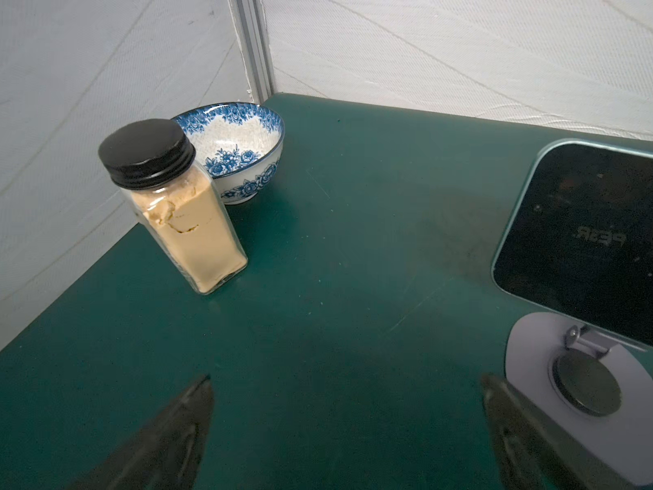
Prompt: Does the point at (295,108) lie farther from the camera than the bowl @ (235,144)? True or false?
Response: True.

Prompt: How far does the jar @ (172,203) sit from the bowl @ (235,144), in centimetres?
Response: The segment joining the bowl @ (235,144) and the jar @ (172,203) has a length of 16.5 cm.

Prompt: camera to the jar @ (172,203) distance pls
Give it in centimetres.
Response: The distance from the camera to the jar @ (172,203) is 16.2 cm.

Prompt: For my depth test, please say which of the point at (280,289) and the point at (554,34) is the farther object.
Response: As for the point at (280,289) and the point at (554,34), the farther away is the point at (554,34).

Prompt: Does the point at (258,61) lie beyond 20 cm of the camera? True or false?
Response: True.

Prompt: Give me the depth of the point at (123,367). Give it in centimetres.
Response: The distance between the lens and the point at (123,367) is 19.2 cm.

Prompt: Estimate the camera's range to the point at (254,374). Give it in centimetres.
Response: The range from the camera to the point at (254,374) is 18.1 cm.

